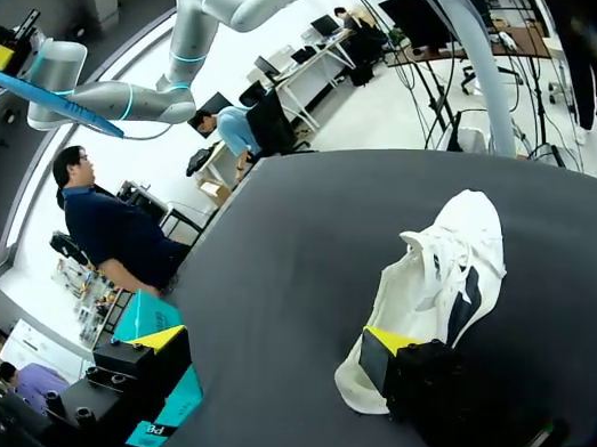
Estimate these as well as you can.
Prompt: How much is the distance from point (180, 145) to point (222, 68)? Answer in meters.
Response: roughly 1.28 m

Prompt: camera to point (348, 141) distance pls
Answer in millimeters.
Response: The depth is 2301 mm.

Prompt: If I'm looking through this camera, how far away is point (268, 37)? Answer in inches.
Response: Maybe 119 in.

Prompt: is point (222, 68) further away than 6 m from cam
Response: No

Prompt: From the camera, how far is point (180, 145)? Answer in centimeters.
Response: The camera is 276 cm from point (180, 145).

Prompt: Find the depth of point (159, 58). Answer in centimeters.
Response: Maybe 229 cm.

